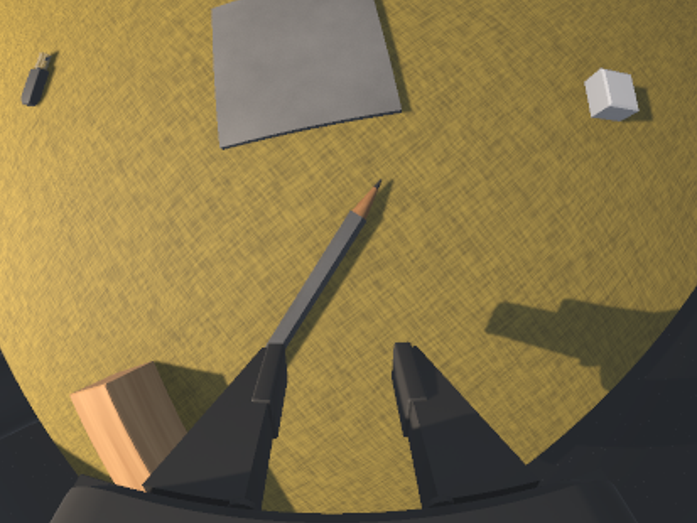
range to the pencil at 324,270 = 18.3 centimetres
the plug at 36,81 distance from lens = 19.5 centimetres
point-to-point distance the pencil at 324,270–the plug at 36,81 = 28.7 centimetres
